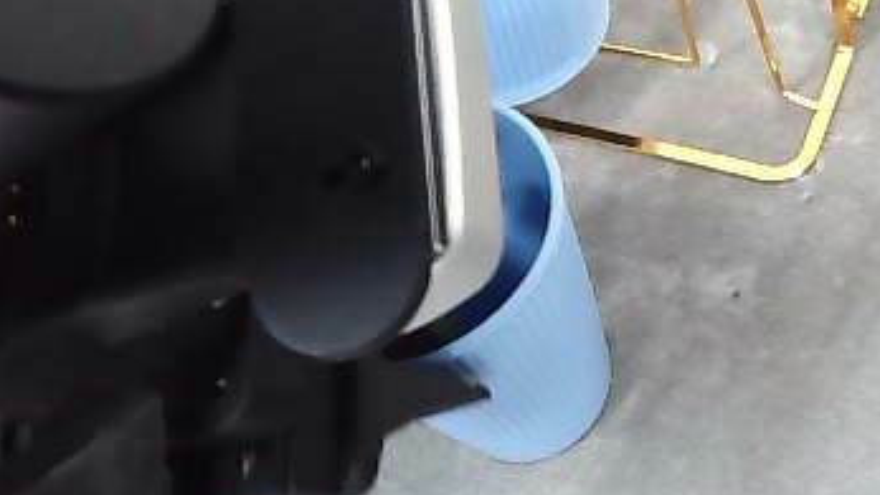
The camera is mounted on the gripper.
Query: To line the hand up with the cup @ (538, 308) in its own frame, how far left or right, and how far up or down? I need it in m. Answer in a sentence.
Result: The alignment correction needed for the cup @ (538, 308) in the gripper's frame is 0.011 m to the left and 0.067 m down.
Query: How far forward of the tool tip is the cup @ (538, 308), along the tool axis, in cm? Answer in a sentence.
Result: For the fingertips to be even with the cup @ (538, 308), the arm must advance 14.6 cm.
